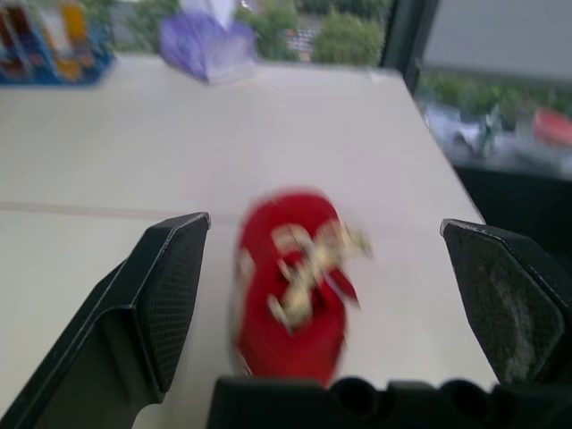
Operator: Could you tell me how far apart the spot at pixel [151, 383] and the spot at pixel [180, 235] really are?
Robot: 31 millimetres
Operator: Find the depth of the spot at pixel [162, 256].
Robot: 70 millimetres
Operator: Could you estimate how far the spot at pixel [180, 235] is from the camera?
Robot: 80 millimetres
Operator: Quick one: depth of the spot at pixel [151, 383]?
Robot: 67 millimetres
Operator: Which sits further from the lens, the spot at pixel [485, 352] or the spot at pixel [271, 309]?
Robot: The spot at pixel [271, 309]
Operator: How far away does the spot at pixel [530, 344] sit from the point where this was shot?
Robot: 64 millimetres
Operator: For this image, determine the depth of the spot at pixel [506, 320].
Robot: 71 millimetres
